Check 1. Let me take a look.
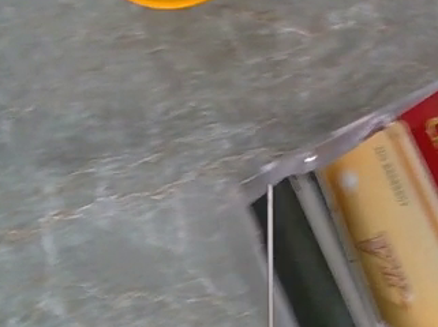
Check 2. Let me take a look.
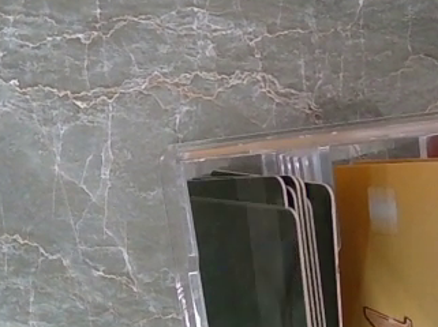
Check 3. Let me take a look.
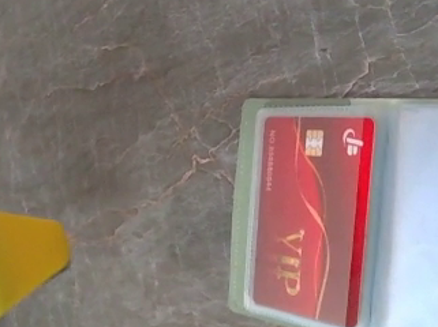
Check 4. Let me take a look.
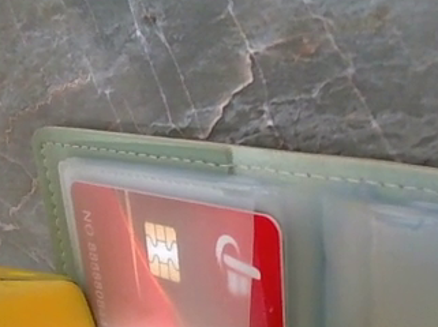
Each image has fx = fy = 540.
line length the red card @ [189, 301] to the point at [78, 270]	34 millimeters
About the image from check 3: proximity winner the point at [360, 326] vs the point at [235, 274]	the point at [360, 326]
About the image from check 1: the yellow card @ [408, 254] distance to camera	196 millimeters
